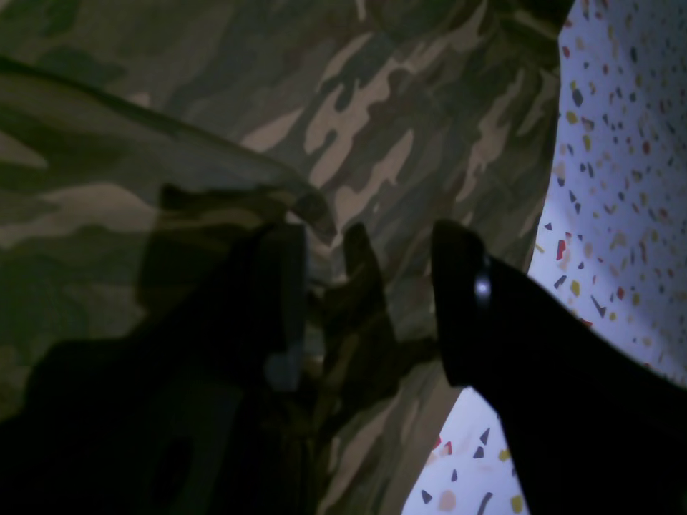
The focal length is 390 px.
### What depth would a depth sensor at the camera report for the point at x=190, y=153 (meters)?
Depth: 0.161 meters.

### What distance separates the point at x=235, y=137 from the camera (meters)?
It's roughly 0.170 meters from the lens.

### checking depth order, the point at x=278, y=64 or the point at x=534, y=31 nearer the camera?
It looks like the point at x=278, y=64 is nearer.

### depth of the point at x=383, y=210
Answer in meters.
The depth is 0.202 meters.

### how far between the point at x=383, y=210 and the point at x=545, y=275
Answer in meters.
~0.136 meters

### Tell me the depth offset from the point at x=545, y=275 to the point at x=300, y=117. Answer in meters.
-0.076 meters.

